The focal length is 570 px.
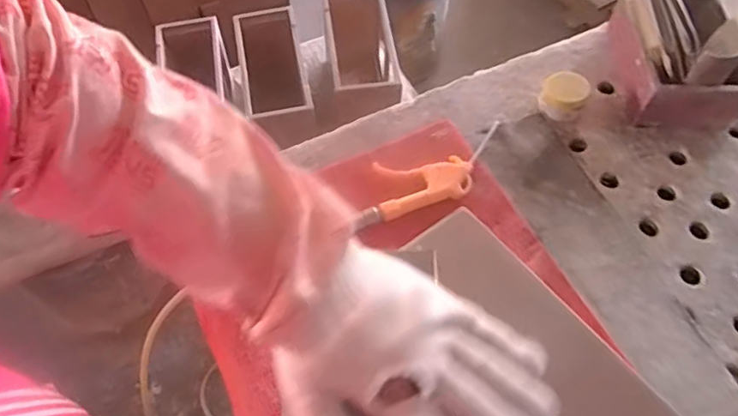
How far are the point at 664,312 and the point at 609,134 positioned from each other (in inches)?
9.90

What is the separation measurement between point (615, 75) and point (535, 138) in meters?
0.161

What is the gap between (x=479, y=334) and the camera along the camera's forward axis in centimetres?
35.2

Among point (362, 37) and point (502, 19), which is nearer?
point (362, 37)

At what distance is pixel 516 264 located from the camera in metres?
0.405

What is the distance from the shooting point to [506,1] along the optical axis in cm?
196.5

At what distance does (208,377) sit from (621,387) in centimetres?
116.5

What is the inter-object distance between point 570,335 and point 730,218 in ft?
1.606

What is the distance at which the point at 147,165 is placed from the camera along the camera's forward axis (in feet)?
0.932

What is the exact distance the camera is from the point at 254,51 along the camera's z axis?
1.098 meters

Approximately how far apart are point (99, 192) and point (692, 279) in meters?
0.669

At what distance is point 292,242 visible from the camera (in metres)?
0.311

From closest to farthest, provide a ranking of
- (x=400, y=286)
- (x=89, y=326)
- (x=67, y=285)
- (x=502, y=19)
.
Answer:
(x=400, y=286) → (x=67, y=285) → (x=89, y=326) → (x=502, y=19)

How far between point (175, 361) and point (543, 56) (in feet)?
3.445

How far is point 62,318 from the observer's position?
1221 mm

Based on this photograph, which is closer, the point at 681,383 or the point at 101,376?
the point at 681,383

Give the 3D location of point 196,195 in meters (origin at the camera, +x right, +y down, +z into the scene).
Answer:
(-0.093, -0.006, 0.298)

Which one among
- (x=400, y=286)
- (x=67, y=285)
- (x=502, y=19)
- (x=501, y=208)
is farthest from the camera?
(x=502, y=19)

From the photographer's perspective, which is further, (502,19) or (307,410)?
(502,19)

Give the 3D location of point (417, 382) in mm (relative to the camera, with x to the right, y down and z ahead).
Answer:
(26, 97, 322)

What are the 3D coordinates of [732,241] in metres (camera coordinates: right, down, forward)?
(0.434, 0.040, 0.732)

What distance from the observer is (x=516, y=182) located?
0.771 metres

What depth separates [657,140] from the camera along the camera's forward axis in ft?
2.639
